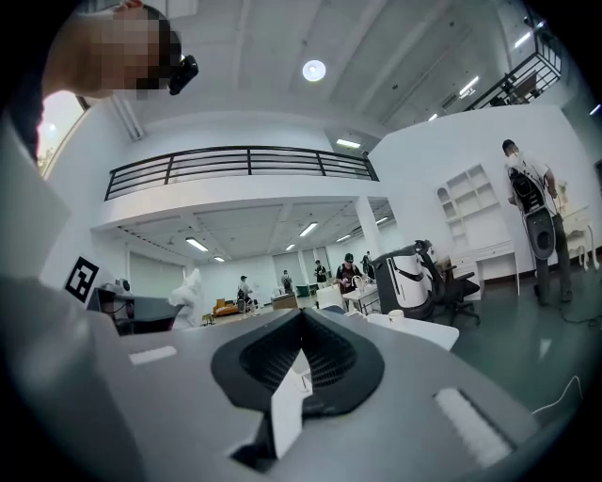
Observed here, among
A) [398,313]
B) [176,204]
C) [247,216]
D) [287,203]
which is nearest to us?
[398,313]

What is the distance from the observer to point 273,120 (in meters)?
2.886

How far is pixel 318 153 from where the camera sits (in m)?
2.900

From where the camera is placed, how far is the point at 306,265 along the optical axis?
6201mm

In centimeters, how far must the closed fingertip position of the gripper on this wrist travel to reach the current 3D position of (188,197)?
241.5

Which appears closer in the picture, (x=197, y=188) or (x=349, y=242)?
(x=197, y=188)

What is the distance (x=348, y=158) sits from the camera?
127.49 inches

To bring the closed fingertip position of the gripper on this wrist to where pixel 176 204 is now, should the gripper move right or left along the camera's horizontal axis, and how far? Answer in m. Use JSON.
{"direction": "left", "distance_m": 1.839}

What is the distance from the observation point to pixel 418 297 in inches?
64.02

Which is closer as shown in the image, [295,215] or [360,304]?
[360,304]

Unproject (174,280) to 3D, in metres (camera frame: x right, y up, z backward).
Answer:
(-4.397, -1.384, -3.752)

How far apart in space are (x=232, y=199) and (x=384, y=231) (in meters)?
5.267

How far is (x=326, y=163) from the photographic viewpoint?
3.005m

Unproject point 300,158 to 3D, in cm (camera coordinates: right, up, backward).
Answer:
(-7.2, 169.7, -275.7)

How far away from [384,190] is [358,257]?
3694mm

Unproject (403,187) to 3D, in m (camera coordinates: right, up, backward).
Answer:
(2.138, 1.103, -2.582)

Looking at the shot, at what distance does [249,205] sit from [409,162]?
324.0cm

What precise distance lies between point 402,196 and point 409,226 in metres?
0.672

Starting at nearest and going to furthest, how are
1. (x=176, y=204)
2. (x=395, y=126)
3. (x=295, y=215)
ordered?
(x=176, y=204), (x=295, y=215), (x=395, y=126)

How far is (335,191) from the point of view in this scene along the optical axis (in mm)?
2563

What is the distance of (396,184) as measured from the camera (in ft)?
8.939

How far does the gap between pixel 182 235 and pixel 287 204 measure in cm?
285.0

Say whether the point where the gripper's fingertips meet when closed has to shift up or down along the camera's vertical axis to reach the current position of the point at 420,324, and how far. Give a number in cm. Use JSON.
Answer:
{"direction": "down", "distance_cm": 37.6}

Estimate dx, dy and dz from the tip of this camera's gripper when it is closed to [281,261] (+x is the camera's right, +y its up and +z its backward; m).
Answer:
(-0.942, -0.884, -5.887)

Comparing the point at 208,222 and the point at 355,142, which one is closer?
the point at 208,222

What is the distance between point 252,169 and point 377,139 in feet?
14.581

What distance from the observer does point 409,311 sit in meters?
1.613
